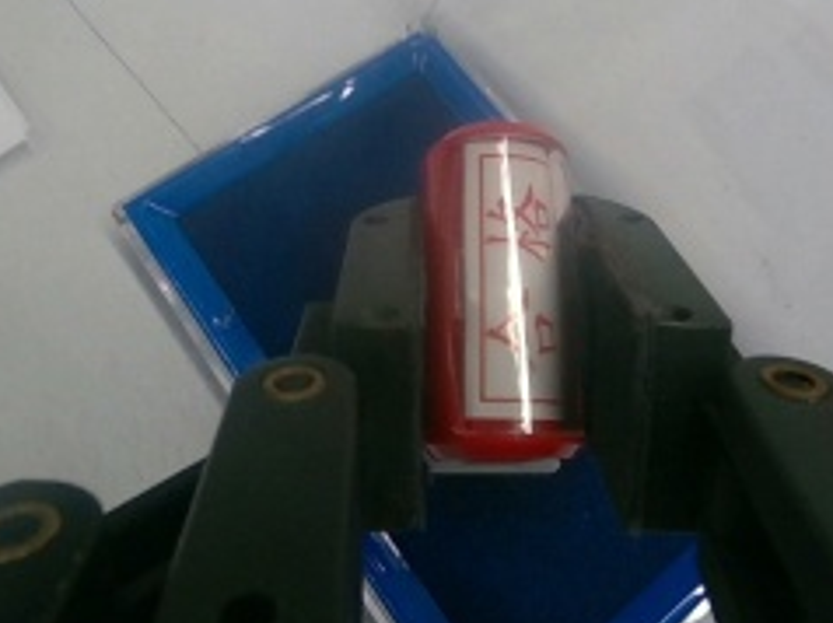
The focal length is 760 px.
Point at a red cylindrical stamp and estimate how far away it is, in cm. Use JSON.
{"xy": [495, 201], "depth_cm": 9.4}
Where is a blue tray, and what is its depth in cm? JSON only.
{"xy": [526, 565], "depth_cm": 14.2}
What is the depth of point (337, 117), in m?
0.17
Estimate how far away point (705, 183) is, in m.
0.19
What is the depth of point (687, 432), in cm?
7.4
